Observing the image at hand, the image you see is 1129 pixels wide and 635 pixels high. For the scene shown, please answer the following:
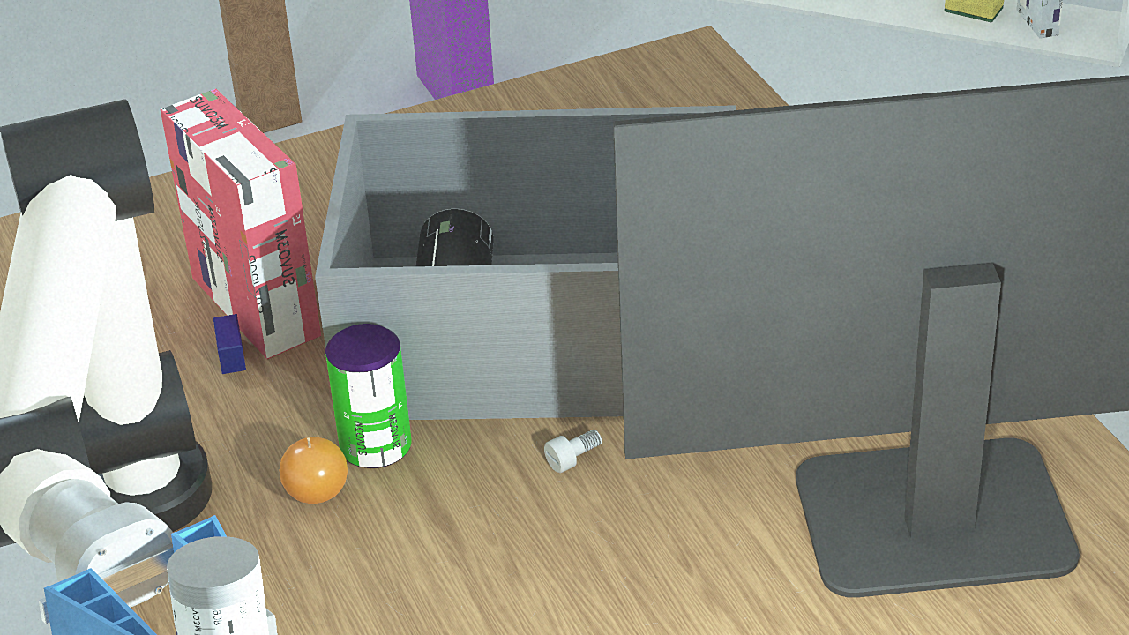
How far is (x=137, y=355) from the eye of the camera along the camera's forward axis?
174.9 centimetres

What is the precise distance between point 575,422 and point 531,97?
0.558m

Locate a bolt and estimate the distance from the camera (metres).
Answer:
(569, 450), 1.896 metres

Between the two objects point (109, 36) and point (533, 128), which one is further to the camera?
point (109, 36)

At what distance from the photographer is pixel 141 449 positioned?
182.1 cm

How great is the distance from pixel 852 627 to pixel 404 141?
0.669 meters

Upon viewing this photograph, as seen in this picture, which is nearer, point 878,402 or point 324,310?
point 878,402

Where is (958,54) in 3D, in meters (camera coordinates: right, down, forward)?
(0.665, -0.444, 3.586)

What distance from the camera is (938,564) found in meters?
1.789

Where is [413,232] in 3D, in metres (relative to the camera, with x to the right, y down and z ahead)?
(-0.153, -0.086, 2.151)

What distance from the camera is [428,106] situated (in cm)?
239.6

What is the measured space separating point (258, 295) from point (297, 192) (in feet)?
0.362

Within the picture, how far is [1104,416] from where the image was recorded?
2.859 m

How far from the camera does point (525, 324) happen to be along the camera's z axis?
6.242ft

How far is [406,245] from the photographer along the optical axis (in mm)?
2162

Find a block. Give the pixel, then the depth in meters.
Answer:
(229,344), 2.026 meters

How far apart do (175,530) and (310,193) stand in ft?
1.703

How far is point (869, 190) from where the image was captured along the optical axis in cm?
161.5

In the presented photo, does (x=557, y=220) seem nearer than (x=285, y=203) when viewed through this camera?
No
